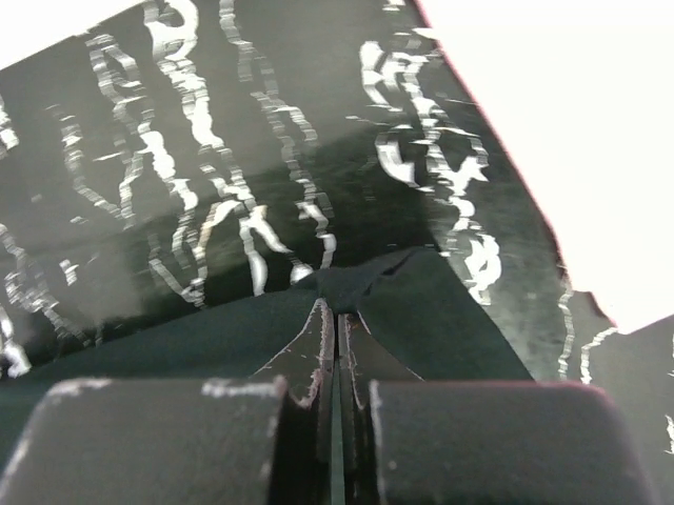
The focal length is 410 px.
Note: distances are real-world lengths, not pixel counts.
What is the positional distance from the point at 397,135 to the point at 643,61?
0.393ft

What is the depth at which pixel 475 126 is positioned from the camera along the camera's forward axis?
0.732 ft

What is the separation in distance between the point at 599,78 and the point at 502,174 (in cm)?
6.1

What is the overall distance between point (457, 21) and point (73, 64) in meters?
0.23

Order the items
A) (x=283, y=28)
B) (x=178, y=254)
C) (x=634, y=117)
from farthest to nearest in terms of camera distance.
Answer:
(x=178, y=254), (x=283, y=28), (x=634, y=117)

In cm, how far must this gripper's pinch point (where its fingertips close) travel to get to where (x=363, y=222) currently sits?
10.1

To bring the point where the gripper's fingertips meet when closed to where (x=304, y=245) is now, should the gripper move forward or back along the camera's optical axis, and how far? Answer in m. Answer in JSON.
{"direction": "forward", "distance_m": 0.099}

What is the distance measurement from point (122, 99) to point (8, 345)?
0.639 feet

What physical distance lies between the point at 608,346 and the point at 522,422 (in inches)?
9.69

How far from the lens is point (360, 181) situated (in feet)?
0.78

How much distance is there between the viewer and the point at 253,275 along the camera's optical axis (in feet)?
0.84

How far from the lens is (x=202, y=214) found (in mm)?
254

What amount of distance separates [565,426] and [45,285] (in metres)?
0.33

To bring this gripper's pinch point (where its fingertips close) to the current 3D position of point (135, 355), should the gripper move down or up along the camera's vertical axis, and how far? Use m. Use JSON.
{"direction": "down", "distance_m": 0.045}

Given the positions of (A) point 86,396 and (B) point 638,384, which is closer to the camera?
(A) point 86,396

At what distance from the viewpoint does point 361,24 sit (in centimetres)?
22.3

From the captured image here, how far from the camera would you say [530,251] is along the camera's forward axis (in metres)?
0.23

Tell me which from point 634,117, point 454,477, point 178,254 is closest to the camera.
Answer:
point 454,477

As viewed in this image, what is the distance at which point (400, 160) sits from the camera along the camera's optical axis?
0.23 m

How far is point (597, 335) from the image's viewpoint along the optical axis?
23.2 centimetres

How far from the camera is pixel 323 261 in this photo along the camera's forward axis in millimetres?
248

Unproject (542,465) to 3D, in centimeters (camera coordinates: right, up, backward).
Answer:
(1.5, -1.5, -3.0)

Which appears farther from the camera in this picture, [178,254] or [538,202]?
[178,254]

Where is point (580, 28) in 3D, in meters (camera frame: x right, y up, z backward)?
(0.114, 0.108, -0.193)

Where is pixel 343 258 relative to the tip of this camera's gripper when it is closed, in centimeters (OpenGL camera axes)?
(0.3, 1.9, -9.7)

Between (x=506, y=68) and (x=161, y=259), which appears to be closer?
(x=506, y=68)

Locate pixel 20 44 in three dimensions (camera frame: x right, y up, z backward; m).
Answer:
(-0.194, 0.129, -0.247)
